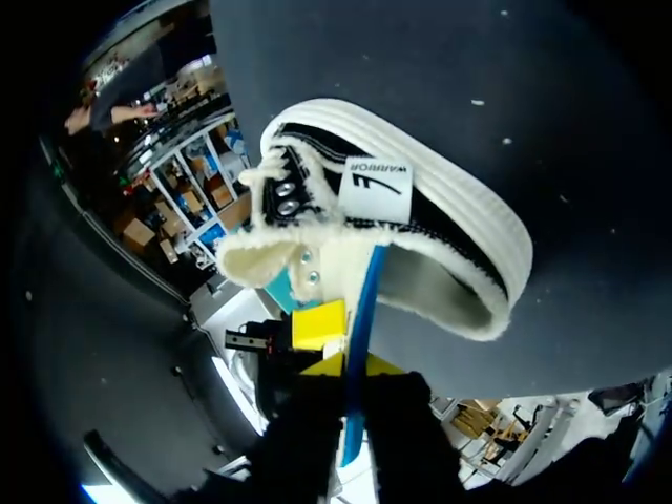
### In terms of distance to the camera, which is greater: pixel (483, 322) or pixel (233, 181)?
pixel (233, 181)

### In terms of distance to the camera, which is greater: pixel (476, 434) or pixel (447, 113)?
pixel (476, 434)

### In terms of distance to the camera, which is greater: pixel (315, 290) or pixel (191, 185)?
pixel (191, 185)

